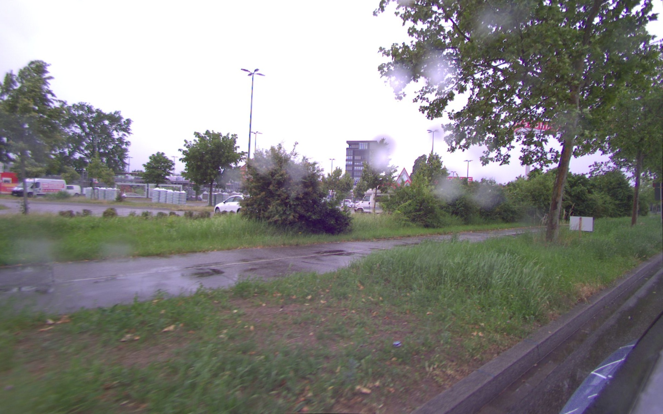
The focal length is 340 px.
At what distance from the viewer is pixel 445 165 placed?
32.6 meters

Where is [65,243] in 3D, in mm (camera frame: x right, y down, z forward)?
(-6124, 899, 8018)

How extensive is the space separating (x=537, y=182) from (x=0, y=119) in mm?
32249

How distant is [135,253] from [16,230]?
14.9ft

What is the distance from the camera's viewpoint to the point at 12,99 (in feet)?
44.1

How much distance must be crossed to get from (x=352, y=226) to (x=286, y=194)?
3551 millimetres

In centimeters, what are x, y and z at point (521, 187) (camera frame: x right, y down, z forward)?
(1492, -117, 2633)

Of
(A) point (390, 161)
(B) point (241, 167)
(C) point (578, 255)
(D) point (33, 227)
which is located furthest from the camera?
(A) point (390, 161)

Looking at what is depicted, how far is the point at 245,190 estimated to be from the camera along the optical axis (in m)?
13.9

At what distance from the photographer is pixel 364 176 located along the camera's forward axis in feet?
94.1

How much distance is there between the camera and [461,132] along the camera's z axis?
36.6 ft

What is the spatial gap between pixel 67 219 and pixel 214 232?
502cm

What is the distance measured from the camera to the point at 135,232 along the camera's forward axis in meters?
10.7

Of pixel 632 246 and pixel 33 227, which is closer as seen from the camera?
pixel 632 246

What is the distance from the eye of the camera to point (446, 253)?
5.93 metres

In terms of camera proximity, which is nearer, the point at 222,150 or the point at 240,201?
the point at 240,201

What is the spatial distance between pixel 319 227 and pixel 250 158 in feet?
12.4

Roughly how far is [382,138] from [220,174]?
611 inches

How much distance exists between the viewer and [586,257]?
23.4ft

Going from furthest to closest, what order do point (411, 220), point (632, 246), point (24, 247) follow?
point (411, 220) > point (632, 246) > point (24, 247)

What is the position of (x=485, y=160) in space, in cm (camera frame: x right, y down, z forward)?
(638, -166, 1382)

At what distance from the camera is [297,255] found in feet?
29.5
